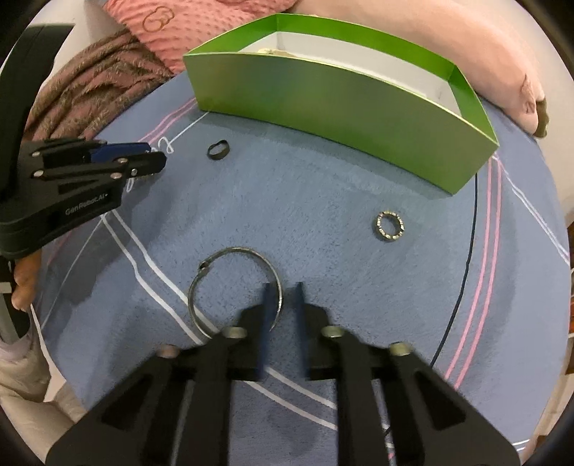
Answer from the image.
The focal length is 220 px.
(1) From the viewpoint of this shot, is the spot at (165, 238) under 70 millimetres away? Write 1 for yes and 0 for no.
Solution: 0
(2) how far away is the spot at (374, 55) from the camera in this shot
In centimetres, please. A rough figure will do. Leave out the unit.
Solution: 22
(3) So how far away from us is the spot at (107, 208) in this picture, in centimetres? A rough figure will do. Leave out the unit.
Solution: 9
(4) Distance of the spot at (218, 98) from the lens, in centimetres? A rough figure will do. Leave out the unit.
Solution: 18
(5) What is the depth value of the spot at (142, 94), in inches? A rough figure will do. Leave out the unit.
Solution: 9
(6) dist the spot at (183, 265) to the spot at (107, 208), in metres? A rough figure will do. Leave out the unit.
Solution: 0.06
